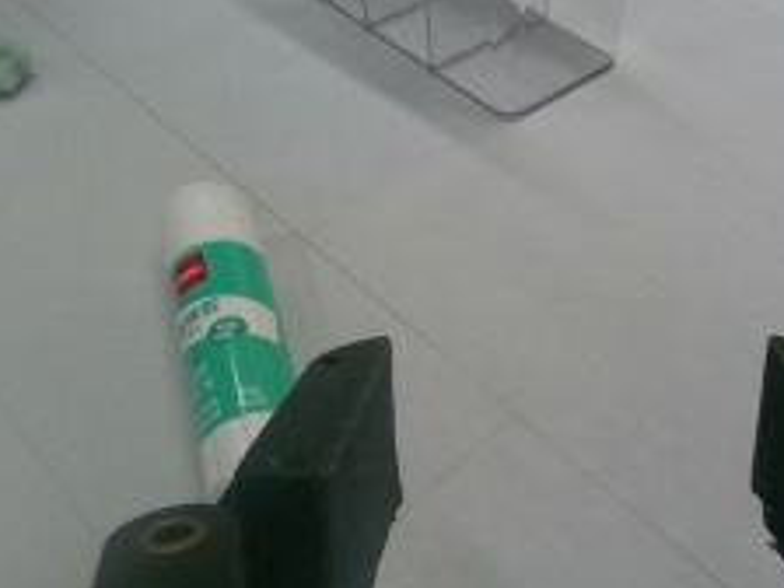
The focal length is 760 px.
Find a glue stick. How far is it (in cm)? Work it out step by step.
Pixel: (236, 358)
Edge pixels: (182, 345), (279, 328)
Size in pixels = √((279 - 182)² + (345 - 328)²) = 98 px
True size ≈ 2.2 cm
Depth = focal length × true size / size in pixels = 760 × 2.2 / 98 = 17.1 cm
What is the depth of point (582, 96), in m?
0.28
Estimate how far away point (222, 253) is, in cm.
19.4
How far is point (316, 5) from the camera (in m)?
0.32
